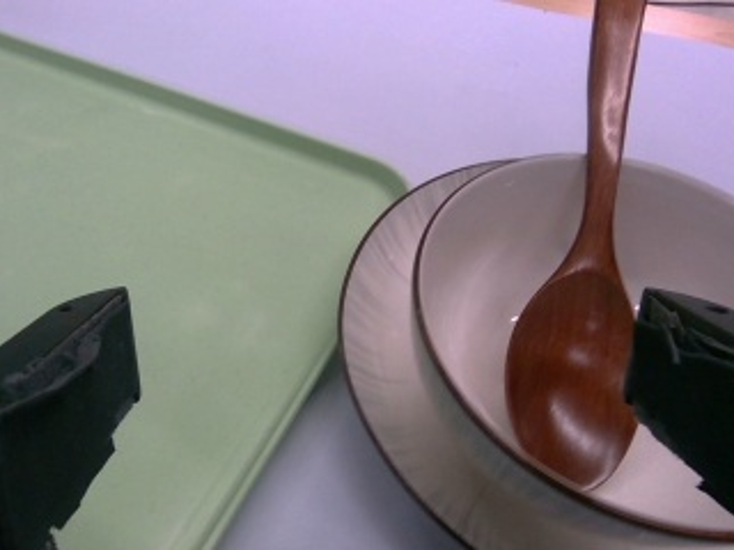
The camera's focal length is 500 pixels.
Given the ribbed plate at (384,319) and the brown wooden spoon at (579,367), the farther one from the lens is the ribbed plate.
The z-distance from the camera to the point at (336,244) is 24 centimeters.
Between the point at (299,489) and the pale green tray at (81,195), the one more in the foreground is the point at (299,489).
